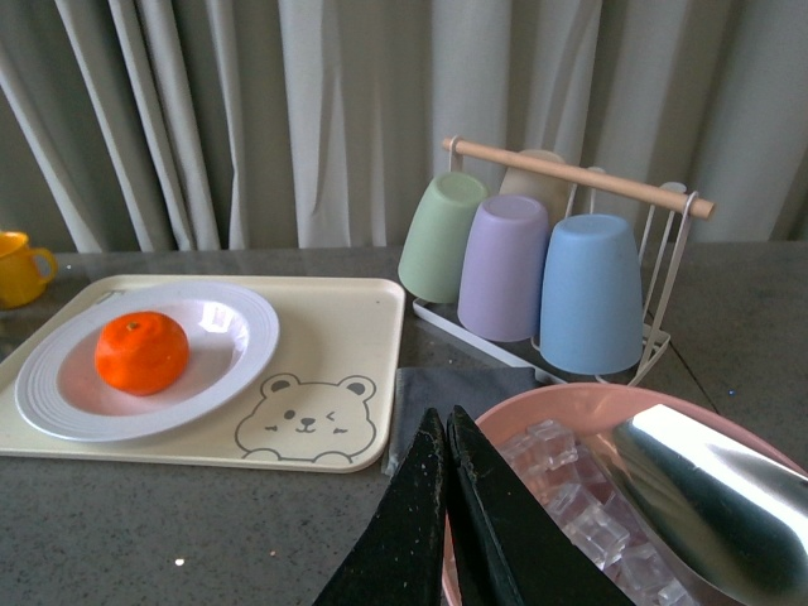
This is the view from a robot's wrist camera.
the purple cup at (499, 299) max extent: 11.9 cm
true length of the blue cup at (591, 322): 11.9 cm
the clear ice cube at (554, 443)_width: 2.7 cm
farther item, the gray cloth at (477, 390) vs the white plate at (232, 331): the white plate
